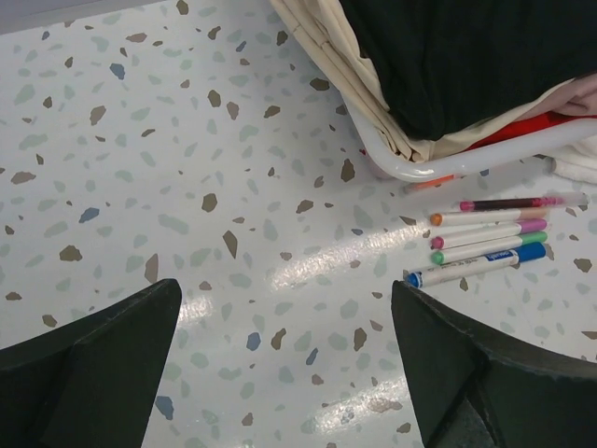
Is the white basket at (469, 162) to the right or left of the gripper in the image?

Right

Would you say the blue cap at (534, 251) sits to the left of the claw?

No

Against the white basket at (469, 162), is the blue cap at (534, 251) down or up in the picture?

Down

